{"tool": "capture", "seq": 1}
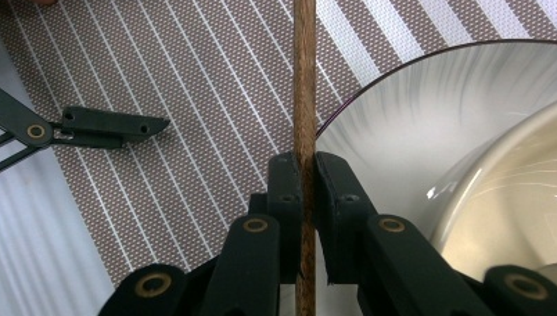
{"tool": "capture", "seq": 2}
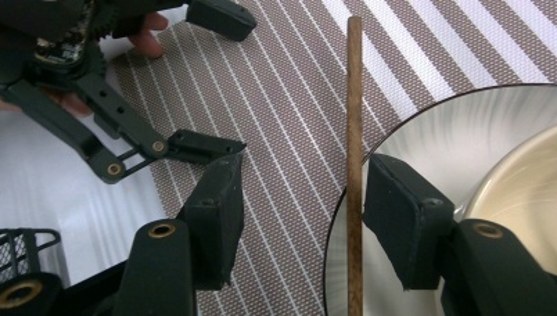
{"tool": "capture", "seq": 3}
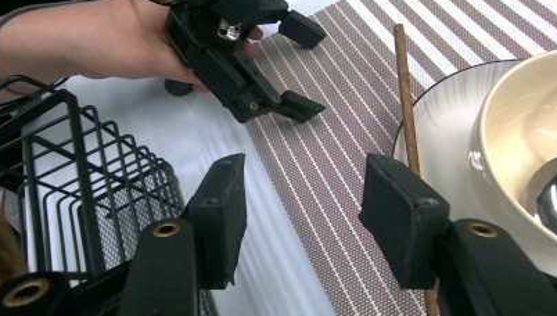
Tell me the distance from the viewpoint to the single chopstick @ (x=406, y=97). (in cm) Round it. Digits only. 21
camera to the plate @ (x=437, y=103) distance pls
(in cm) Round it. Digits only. 23
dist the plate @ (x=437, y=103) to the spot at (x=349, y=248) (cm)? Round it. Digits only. 13
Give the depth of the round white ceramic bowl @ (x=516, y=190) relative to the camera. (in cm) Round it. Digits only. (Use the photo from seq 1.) 11
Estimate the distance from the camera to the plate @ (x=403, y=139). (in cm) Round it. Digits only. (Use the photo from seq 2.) 15
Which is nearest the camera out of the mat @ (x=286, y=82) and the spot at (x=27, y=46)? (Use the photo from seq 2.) spot at (x=27, y=46)
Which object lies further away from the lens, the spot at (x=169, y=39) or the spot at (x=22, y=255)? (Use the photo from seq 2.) spot at (x=169, y=39)
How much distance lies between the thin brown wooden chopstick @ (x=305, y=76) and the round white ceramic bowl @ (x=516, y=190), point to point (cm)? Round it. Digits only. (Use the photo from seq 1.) 9
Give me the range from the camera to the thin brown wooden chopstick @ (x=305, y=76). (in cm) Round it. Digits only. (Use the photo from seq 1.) 9
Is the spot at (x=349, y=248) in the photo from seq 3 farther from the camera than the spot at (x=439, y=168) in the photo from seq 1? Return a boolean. True
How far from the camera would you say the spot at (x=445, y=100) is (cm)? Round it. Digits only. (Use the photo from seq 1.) 13
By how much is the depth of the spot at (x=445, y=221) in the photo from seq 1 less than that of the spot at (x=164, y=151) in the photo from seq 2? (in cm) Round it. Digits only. 8
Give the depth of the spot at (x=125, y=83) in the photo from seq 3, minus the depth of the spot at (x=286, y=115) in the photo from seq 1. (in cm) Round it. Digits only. 18
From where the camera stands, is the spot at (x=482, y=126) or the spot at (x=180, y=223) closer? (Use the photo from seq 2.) spot at (x=180, y=223)
